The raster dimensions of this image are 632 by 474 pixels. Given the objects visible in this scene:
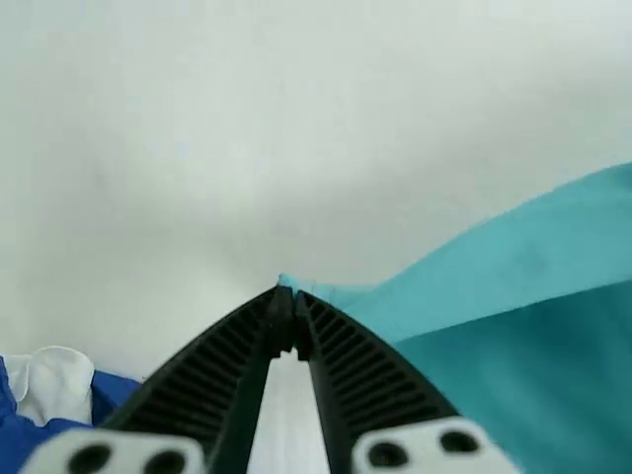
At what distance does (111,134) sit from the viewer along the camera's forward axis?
0.993 feet

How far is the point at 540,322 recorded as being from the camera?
0.746 ft

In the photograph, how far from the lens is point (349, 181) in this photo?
0.271 meters

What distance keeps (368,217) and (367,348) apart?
168 millimetres

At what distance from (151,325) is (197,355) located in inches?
7.97

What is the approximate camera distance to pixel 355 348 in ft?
0.336

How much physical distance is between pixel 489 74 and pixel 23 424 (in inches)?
12.84

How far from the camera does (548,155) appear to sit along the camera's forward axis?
0.827 ft

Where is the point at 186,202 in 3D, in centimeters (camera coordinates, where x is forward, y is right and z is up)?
(28.8, -8.4, 2.1)

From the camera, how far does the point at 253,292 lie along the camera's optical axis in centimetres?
27.4

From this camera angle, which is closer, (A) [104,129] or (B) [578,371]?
(B) [578,371]

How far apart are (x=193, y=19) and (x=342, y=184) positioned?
0.156 meters

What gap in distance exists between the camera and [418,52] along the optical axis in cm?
27.4

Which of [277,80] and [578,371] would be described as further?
[277,80]

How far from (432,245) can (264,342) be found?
0.167 m

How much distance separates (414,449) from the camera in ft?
0.238

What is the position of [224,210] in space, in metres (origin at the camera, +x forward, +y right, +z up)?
(0.282, -0.058, 0.015)

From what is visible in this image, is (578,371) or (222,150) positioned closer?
(578,371)

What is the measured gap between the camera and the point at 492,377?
227mm

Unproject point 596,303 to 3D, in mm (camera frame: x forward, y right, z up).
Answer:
(219, 137, -34)

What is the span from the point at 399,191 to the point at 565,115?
102mm
